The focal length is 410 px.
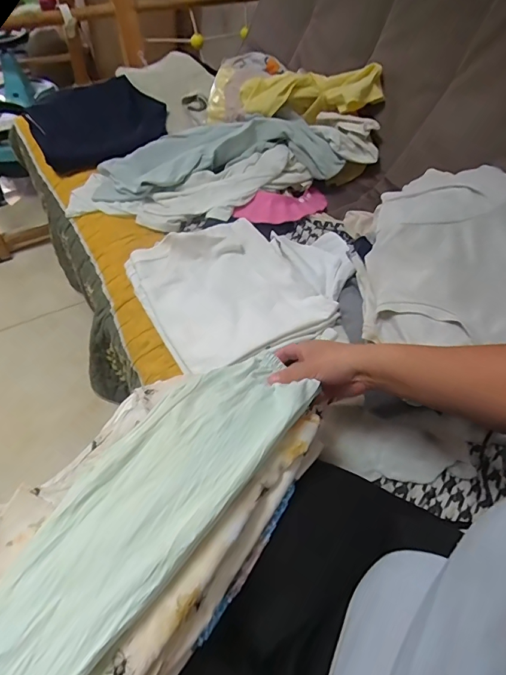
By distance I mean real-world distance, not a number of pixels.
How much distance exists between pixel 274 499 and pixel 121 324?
0.405 meters

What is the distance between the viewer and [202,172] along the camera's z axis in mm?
894

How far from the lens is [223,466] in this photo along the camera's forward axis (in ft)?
1.182

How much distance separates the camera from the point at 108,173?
89.6 cm

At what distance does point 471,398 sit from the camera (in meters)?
0.398

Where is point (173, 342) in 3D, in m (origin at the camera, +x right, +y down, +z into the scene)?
(-0.117, 0.007, 0.604)

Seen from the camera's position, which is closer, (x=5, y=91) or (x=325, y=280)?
(x=325, y=280)

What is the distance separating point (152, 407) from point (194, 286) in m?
0.285

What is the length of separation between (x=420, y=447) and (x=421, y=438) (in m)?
0.011

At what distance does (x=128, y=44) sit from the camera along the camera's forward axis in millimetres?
1185

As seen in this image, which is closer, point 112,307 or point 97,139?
point 112,307

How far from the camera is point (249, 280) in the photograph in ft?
2.268

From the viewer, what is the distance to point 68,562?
0.314 meters

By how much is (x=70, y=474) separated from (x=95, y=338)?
1.227 ft

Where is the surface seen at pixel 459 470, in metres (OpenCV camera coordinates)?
(0.275, 0.177, 0.553)

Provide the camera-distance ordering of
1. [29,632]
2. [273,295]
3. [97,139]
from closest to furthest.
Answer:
[29,632] < [273,295] < [97,139]

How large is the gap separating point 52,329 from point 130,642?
3.408 ft

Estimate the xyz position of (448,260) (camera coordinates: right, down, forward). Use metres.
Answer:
(0.267, -0.106, 0.564)

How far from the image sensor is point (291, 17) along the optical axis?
3.549 ft

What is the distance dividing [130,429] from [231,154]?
27.24 inches

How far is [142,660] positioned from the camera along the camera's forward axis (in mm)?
290

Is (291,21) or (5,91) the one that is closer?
(291,21)

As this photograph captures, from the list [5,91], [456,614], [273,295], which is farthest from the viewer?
[5,91]
